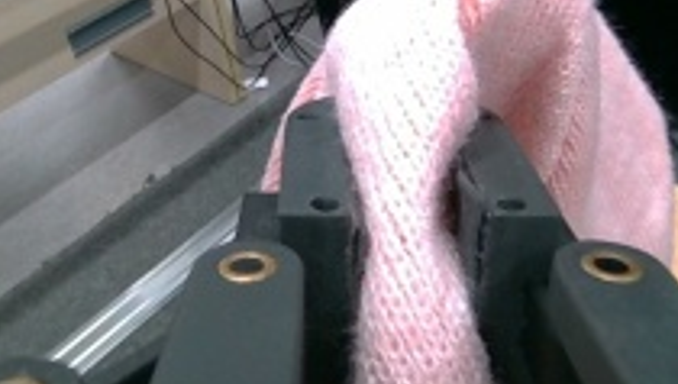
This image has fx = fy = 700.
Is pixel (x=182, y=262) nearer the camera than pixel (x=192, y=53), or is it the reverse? pixel (x=182, y=262)
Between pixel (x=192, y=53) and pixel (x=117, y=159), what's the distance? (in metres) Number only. 0.34
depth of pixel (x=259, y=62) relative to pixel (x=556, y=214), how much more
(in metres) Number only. 1.89
